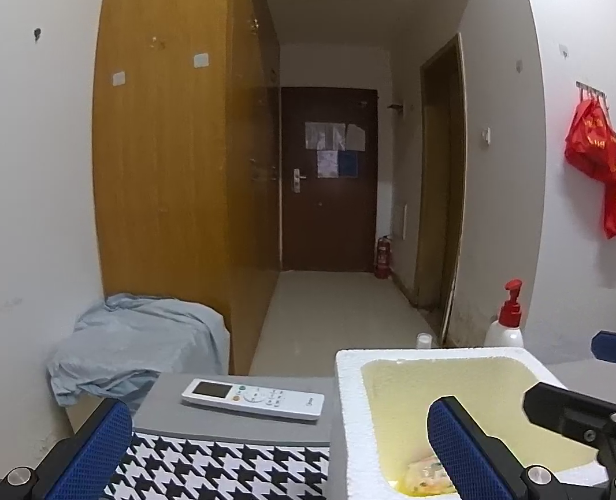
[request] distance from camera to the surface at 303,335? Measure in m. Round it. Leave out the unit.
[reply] 2.36
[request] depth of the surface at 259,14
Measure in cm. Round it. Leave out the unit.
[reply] 199
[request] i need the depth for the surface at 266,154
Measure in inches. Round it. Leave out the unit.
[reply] 103
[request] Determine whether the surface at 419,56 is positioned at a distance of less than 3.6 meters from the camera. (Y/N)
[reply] Y
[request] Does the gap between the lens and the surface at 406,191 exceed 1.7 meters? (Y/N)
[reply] Y
